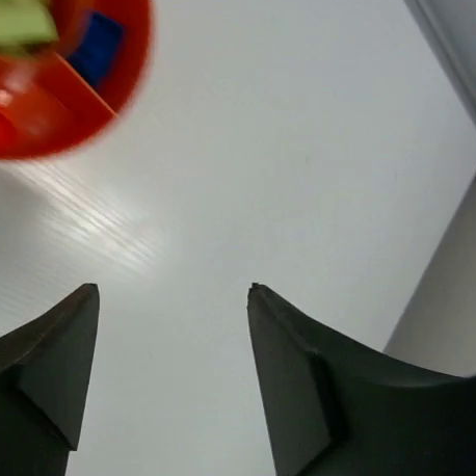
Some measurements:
* **the blue lego at pixel x=95, y=55 offset left or right of the fingertips:** 45mm left
* **the blue lego at pixel x=95, y=55 approach-axis distance ahead of gripper:** 152mm
